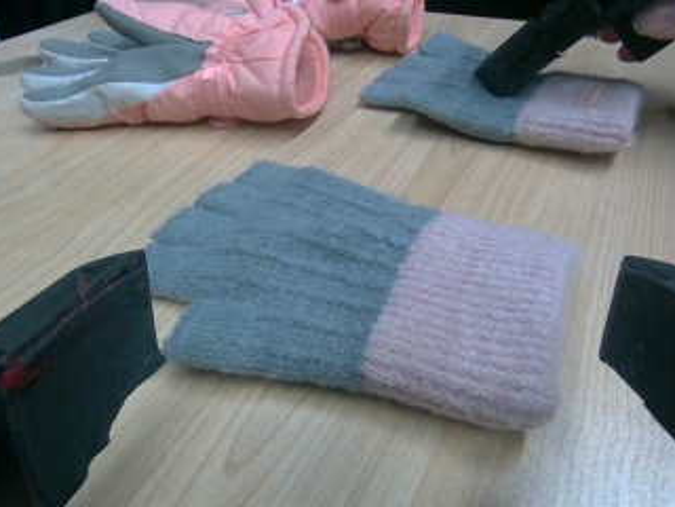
How far from the camera would you say the spot at 311,334 is? Report lengths in millimeters. 144
The spot at 359,214 or the spot at 260,60, which one's closer? spot at 359,214
Which is further off, the spot at 190,197 or the spot at 239,336? spot at 190,197
How far off is the spot at 260,377 from whoever took this picture? Report lengths in millimeters. 145
Checking: how far is the spot at 32,58 from my camera right now? Report lengths in millimeters. 409
